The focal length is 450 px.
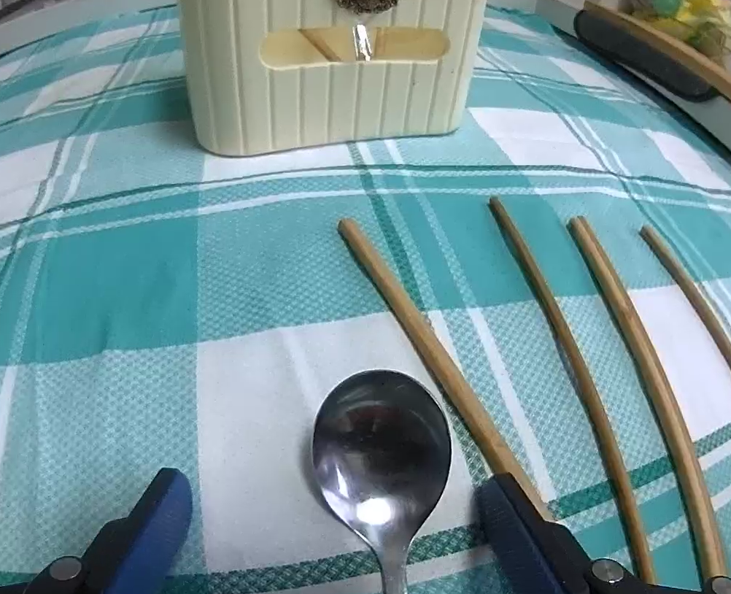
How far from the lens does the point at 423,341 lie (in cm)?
14.3

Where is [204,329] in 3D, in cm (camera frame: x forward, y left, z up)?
(14.2, 5.3, -1.0)

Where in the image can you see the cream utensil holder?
(335, 23)

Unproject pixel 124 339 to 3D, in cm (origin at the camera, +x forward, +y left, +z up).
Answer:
(13.5, 8.0, -1.2)

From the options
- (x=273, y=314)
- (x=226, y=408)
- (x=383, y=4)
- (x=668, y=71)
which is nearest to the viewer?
(x=226, y=408)

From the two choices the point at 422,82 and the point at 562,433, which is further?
the point at 422,82

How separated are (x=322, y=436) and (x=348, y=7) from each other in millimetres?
179

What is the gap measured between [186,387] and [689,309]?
220mm

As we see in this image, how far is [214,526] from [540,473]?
0.09 metres

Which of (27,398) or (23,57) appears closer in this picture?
(27,398)

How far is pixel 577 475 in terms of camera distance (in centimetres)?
11.8

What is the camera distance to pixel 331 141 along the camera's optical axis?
0.745 feet

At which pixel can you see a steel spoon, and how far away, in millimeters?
(382, 461), 100 millimeters

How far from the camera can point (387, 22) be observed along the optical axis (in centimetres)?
18.6

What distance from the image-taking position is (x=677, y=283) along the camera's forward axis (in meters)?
0.19

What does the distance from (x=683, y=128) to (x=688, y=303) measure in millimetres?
342

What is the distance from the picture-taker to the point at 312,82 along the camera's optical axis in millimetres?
198

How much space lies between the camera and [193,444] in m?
0.11

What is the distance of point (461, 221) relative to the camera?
0.633 ft
